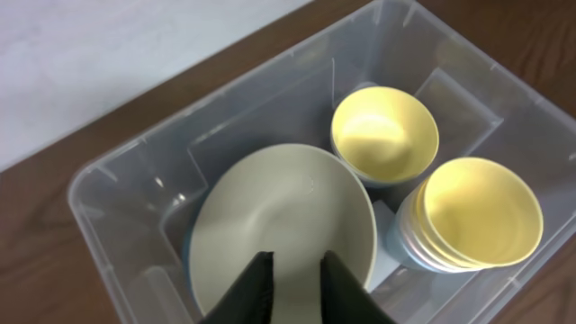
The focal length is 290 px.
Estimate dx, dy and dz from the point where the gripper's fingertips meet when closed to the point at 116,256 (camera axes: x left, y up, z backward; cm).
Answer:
(13.1, -3.8, -12.5)

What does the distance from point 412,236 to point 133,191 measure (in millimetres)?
253

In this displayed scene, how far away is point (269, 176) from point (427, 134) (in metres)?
0.186

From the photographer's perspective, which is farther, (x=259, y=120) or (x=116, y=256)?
(x=259, y=120)

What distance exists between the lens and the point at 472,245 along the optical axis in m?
0.248

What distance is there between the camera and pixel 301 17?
1.630 ft

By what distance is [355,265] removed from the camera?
0.241 meters

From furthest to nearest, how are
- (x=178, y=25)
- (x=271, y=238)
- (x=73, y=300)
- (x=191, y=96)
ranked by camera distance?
(x=191, y=96), (x=178, y=25), (x=73, y=300), (x=271, y=238)

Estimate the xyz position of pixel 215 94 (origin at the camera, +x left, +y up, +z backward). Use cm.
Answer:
(6.7, 6.0, -26.1)

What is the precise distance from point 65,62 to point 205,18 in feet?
0.582

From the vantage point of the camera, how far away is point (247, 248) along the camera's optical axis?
0.956 feet

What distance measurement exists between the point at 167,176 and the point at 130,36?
0.188 m

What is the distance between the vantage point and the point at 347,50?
34.3 cm

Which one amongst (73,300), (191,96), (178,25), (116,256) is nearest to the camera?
(116,256)

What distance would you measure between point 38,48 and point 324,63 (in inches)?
11.85

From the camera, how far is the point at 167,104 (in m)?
0.423

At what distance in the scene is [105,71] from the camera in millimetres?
365

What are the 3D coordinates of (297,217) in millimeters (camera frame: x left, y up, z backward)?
(-7, -56, -300)

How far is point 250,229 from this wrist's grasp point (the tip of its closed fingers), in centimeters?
20.8

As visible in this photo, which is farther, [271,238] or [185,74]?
[185,74]

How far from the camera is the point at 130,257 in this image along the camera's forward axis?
0.235 metres

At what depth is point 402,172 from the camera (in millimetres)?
337

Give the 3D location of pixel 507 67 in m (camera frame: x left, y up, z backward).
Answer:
(-0.339, 0.148, -0.452)

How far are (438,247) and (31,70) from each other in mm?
428

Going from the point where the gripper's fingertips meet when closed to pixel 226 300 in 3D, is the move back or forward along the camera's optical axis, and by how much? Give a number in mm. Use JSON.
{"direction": "back", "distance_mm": 31}

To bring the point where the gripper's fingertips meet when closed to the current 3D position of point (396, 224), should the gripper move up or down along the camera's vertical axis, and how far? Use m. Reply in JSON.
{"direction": "down", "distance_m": 0.023}

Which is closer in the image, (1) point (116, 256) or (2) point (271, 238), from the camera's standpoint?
(1) point (116, 256)
